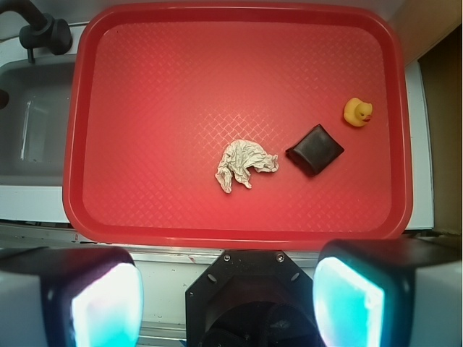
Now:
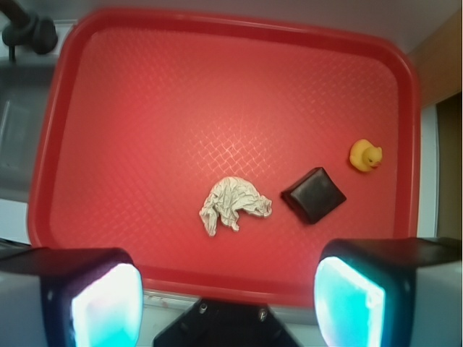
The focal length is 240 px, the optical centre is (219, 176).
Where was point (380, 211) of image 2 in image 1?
[377, 161]
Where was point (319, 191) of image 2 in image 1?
[319, 144]
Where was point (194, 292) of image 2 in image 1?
[217, 246]
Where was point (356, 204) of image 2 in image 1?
[354, 157]
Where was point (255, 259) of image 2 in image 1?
[269, 212]
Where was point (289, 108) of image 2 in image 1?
[286, 78]
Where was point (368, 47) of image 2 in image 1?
[351, 17]
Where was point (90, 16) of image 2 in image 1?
[101, 16]
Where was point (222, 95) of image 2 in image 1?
[225, 73]
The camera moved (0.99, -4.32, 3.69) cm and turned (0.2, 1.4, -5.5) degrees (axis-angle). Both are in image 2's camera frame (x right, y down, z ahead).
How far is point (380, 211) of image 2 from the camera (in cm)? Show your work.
Match in image 1: (377, 161)
Lens distortion: too large to triangulate
Depth ≈ 28.8 cm
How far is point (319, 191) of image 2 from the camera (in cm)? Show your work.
Match in image 1: (319, 144)
Lens distortion: small
Without the rotation = (319, 144) rotated by (-0.2, -1.4, 5.5) degrees = (315, 155)
Disparity in y = 155 - 191 = -36 px
Pixels from centre = 155 - 176 = -21 px
Depth = (focal length × move down - pixels from centre × move ahead) / disparity = (240 × (-4.32) - (-21) × 3.69) / (-36) = (-1036.8 - (-77.49)) / (-36) = -959.31 / (-36) = 26.6 cm
